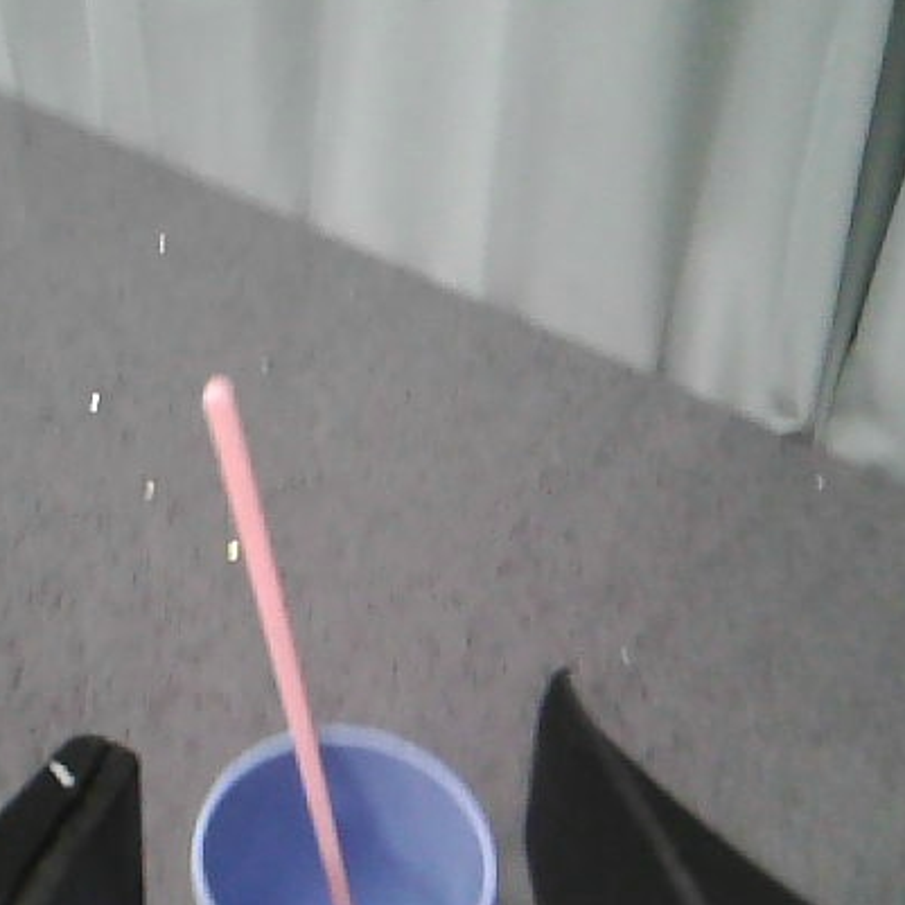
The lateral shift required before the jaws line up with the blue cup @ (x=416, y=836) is 27 mm right.
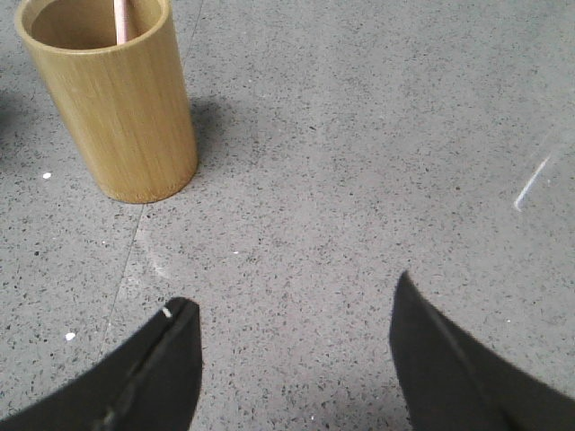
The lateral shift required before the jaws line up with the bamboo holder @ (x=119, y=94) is 96 mm left.
